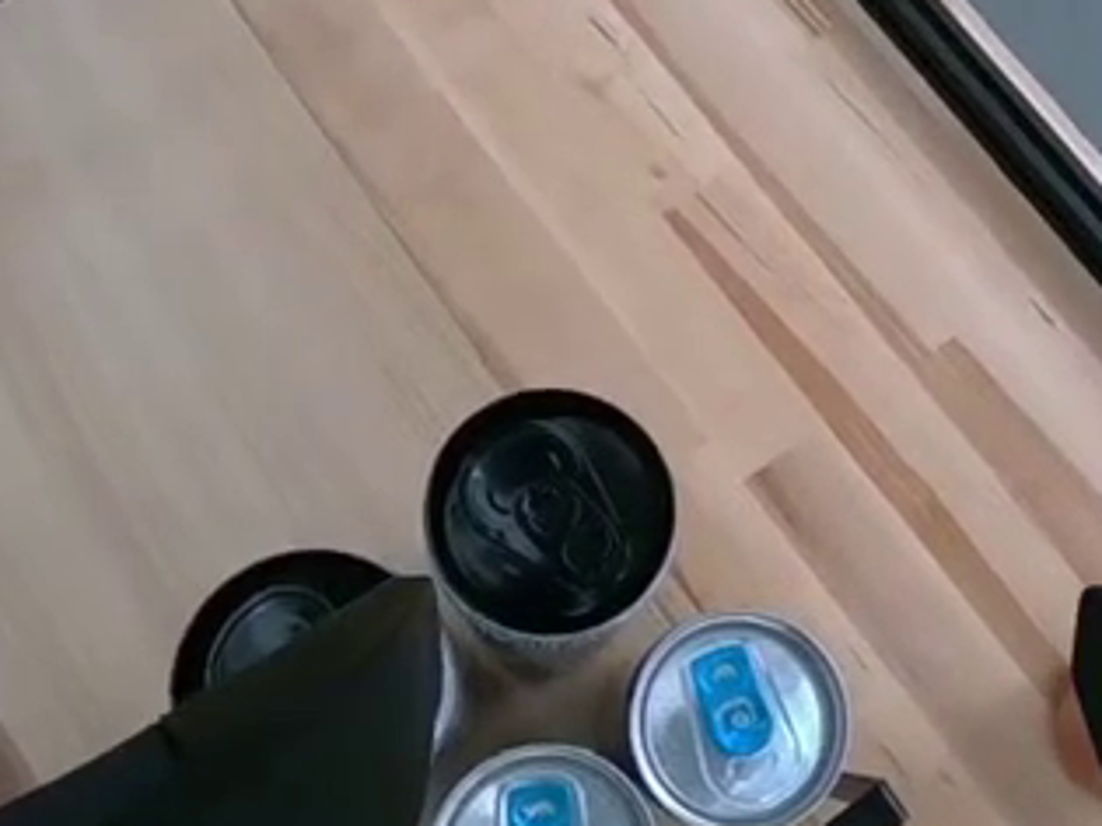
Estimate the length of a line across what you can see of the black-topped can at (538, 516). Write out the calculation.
Physical size ≈ 5.6 cm
Endpoints: (455, 433), (633, 611)
Size in pixels = sqrt((633 - 455)^2 + (611 - 433)^2) = 252 px
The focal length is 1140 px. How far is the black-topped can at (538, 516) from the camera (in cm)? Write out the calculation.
Depth = focal length * physical size / size in pixels = 1140 * 5.6 / 252 = 25.3 cm
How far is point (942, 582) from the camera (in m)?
0.46
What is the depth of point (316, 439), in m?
0.40
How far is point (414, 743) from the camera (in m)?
0.09
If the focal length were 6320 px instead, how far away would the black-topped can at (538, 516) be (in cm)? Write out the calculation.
Depth = focal length * physical size / size in pixels = 6320 * 5.6 / 252 = 140.4 cm
